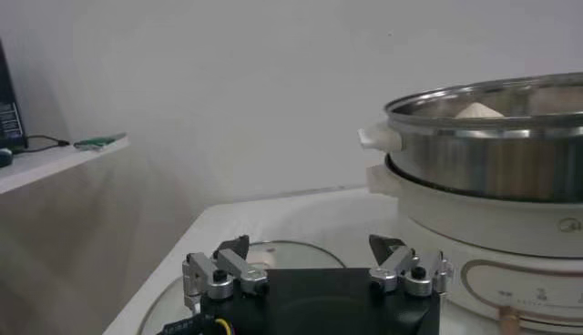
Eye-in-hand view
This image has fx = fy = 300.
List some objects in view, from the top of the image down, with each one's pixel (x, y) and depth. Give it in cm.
black monitor: [12, 134]; 64.9 cm
white electric cooker: [523, 257]; 26.4 cm

